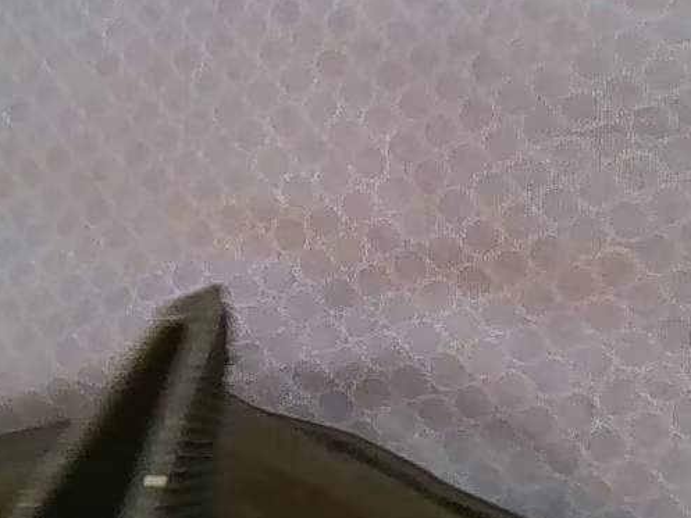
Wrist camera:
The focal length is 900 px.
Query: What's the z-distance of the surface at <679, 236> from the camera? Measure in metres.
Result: 0.16 m
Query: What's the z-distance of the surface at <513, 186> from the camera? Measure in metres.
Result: 0.17 m
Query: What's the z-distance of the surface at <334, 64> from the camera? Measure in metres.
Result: 0.18 m
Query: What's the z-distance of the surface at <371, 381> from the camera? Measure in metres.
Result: 0.17 m
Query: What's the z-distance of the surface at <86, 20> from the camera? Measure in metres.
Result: 0.21 m
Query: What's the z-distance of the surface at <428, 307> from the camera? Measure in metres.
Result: 0.17 m
